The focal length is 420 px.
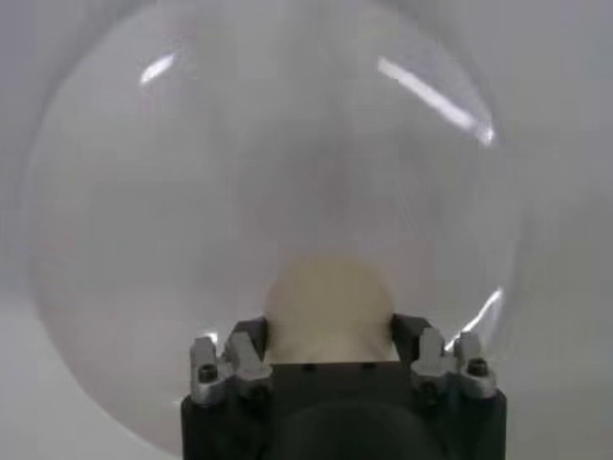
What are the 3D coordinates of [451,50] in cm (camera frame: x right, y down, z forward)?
(10.9, -13.4, 30.8)

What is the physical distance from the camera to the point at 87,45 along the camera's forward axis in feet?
0.95

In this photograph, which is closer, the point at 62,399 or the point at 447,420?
the point at 447,420

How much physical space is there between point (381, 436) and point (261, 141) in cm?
21.6

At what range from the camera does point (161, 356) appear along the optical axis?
0.27 m

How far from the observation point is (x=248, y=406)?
0.14 meters

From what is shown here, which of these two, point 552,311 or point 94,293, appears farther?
point 552,311

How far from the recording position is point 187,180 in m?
0.28

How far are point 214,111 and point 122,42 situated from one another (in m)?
0.07

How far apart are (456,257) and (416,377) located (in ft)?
0.53

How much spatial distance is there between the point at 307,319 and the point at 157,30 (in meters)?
0.20

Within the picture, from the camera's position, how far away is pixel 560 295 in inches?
12.01

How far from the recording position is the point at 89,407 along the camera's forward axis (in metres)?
0.28

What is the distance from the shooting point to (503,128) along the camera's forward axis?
1.014ft

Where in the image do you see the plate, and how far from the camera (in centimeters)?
(168, 224), 28.0 centimeters

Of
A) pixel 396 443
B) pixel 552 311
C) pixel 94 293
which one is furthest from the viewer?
pixel 552 311

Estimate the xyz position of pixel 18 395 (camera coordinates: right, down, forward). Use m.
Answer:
(-0.188, 0.108, 0.272)

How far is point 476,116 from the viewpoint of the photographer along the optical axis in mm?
288
